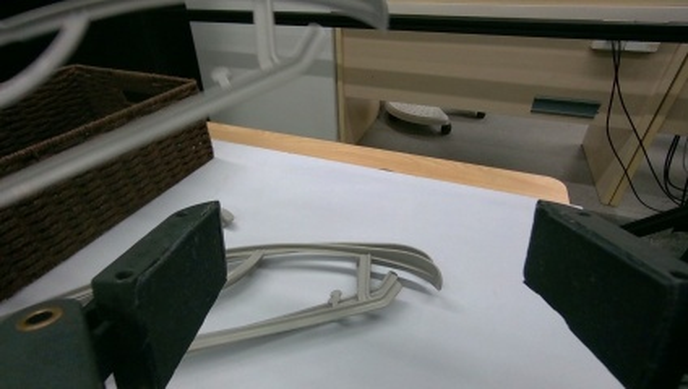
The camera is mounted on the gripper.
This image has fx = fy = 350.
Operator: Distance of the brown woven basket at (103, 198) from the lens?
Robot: 38.9 centimetres
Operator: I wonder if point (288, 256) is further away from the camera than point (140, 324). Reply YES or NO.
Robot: YES
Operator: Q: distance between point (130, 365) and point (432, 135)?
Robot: 198.1 centimetres
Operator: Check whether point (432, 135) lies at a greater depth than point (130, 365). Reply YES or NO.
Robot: YES
